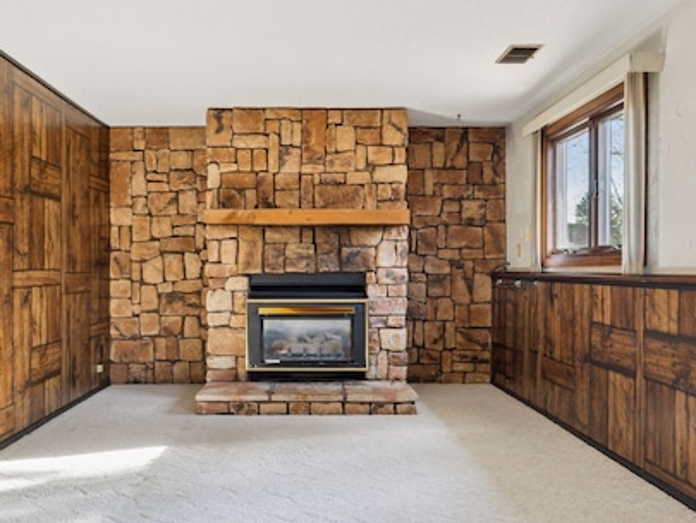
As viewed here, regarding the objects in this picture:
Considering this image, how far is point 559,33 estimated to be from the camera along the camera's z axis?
10.8ft

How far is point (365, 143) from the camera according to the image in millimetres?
4686

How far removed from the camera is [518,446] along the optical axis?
11.3 ft

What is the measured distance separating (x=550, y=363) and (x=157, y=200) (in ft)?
11.5

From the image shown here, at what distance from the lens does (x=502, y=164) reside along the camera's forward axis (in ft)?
17.8

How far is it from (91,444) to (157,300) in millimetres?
2023

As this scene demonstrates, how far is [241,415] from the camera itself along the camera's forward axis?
13.5ft

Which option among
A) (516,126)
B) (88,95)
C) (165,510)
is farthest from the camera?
(516,126)

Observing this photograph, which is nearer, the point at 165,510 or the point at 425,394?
the point at 165,510

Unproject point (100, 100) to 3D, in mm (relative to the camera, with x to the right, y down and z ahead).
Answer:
(-1857, -1201, 4395)

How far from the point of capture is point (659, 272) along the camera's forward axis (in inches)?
121

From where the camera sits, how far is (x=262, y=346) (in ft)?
14.9

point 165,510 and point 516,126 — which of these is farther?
point 516,126

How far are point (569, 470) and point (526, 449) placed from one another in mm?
354

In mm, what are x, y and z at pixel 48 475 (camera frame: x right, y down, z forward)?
(-1487, 1064, 2850)

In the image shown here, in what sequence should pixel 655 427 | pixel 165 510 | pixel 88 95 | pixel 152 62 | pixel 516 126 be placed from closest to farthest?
pixel 165 510
pixel 655 427
pixel 152 62
pixel 88 95
pixel 516 126

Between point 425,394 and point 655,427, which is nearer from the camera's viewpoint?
point 655,427

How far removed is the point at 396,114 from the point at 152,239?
2385 millimetres

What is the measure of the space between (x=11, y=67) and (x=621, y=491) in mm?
3994

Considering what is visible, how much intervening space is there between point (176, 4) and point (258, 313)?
2.37 meters

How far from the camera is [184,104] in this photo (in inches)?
179

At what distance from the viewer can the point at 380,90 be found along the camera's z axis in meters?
4.23

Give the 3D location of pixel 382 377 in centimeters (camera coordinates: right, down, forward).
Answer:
(26, 91, 466)
